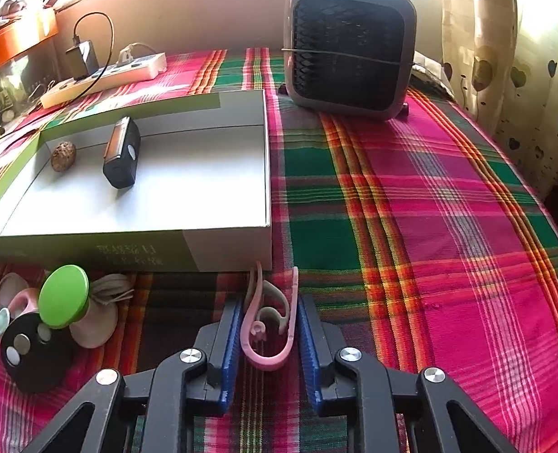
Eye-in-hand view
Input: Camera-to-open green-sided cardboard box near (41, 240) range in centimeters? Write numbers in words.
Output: eleven centimetres
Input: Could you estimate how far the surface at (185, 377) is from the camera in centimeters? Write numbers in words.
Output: seven centimetres
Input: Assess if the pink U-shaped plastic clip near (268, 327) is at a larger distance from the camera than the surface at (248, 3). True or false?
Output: false
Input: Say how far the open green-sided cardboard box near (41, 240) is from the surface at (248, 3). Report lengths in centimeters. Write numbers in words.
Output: fifty-five centimetres
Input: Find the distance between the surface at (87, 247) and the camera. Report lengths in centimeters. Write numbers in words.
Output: twelve centimetres
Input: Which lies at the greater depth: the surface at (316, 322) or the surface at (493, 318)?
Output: the surface at (493, 318)
